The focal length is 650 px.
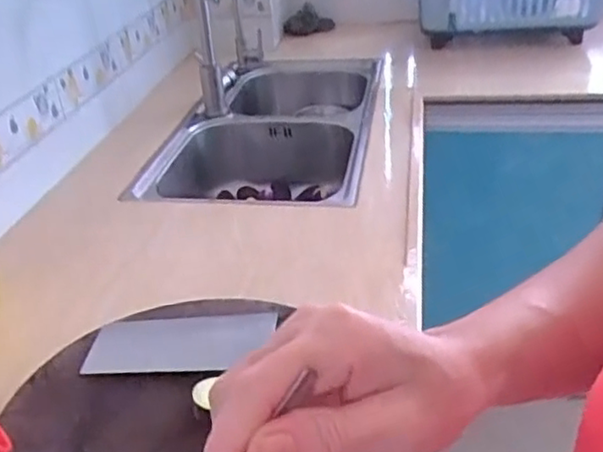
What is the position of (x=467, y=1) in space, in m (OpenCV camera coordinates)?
(0.355, -0.483, 1.401)

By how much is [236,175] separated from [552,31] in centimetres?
75.9

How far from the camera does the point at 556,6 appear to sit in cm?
139.0

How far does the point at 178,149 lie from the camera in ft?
3.834

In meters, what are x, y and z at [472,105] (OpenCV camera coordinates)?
(0.336, -0.237, 1.282)

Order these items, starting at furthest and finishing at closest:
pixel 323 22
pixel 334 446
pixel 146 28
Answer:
pixel 323 22 > pixel 146 28 > pixel 334 446

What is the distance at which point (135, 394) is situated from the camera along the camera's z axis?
22.89 inches

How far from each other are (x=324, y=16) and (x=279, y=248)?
1.008 m

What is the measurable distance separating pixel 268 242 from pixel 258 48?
0.784m

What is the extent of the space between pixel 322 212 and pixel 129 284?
0.965 ft

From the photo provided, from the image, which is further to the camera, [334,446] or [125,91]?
[125,91]

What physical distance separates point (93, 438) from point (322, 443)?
375mm

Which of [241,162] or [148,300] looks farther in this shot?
[241,162]

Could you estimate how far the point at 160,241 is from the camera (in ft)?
2.636

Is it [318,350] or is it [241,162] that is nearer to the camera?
[318,350]

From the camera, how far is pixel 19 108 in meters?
0.963

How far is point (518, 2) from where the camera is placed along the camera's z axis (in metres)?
1.399

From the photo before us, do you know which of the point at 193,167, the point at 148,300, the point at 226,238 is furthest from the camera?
the point at 193,167

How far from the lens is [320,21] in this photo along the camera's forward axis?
1655 mm

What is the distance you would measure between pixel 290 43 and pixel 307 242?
89.4 cm

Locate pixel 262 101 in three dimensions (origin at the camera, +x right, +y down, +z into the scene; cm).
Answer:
(-8.7, -27.3, 142.0)

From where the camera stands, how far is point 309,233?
84.2 cm

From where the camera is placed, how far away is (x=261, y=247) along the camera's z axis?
802mm
